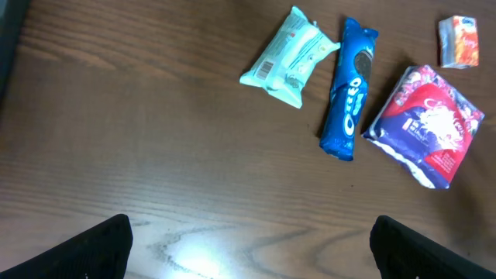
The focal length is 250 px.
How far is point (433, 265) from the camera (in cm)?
6.4
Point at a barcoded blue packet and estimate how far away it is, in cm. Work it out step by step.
Position in the image: (300, 46)
Endpoints: (269, 94), (318, 28)
Span in the image = sqrt((318 - 269)^2 + (94 - 28)^2) = 82 px
Real span ≈ 10.4 cm
Distance from the camera = focal length * real span / span in the image = 250 * 10.4 / 82 = 31.7 cm
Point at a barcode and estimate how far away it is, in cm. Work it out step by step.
Position in the image: (262, 73)
Endpoints: (259, 78), (269, 61)
Span in the image = sqrt((269 - 259)^2 + (78 - 61)^2) = 20 px
Real span ≈ 2.4 cm
Distance from the camera = focal length * real span / span in the image = 250 * 2.4 / 20 = 30.0 cm
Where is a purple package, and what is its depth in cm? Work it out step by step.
Position in the image: (424, 126)
Endpoints: (403, 165), (454, 88)
Span in the image = sqrt((454 - 403)^2 + (165 - 88)^2) = 92 px
Real span ≈ 12.4 cm
Distance from the camera = focal length * real span / span in the image = 250 * 12.4 / 92 = 33.7 cm
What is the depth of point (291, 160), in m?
0.349
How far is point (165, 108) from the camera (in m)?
0.315
